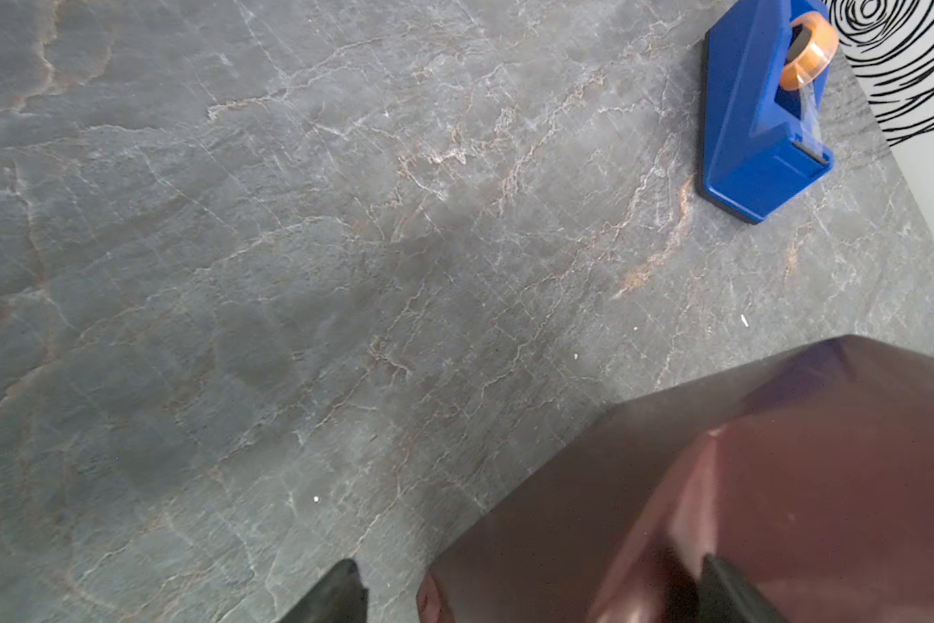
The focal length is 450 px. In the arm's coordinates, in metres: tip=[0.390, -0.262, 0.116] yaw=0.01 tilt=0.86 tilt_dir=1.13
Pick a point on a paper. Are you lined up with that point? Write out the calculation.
Paper: pixel (835, 504)
Going straight down, the gripper lands at: (412, 516)
Gap right in the picture ≈ 0.053 m
Gap up in the picture ≈ 0.013 m
Picture right, in the arm's axes = (cos(yaw), sin(yaw)) = (cos(0.01), sin(0.01)) = (1.000, 0.010)
Picture up, in the arm's axes = (-sin(yaw), cos(yaw)) = (-0.010, 1.000)
Move = gap right · picture right + gap up · picture up = 0.053 · (1.000, 0.010) + 0.013 · (-0.010, 1.000) = (0.053, 0.014) m
Goal = tip + move = (0.390, -0.262) + (0.053, 0.014) = (0.443, -0.248) m
Distance to move = √(0.053² + 0.014²) = 0.055 m
Lined up (within 0.02 m)? 0.055 ≥ 0.02, so no
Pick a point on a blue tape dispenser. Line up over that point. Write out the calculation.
Blue tape dispenser: pixel (763, 112)
Going straight down, the gripper lands at: (412, 516)
Gap right in the picture ≈ 0.200 m
Gap up in the picture ≈ 0.225 m
Picture right, in the arm's axes = (cos(yaw), sin(yaw)) = (cos(0.01), sin(0.01)) = (1.000, 0.010)
Picture up, in the arm's axes = (-sin(yaw), cos(yaw)) = (-0.010, 1.000)
Move = gap right · picture right + gap up · picture up = 0.200 · (1.000, 0.010) + 0.225 · (-0.010, 1.000) = (0.198, 0.227) m
Goal = tip + move = (0.390, -0.262) + (0.198, 0.227) = (0.588, -0.035) m
Distance to move = √(0.198² + 0.227²) = 0.301 m
Already lined up (within 0.02 m)? 0.301 ≥ 0.02, so no
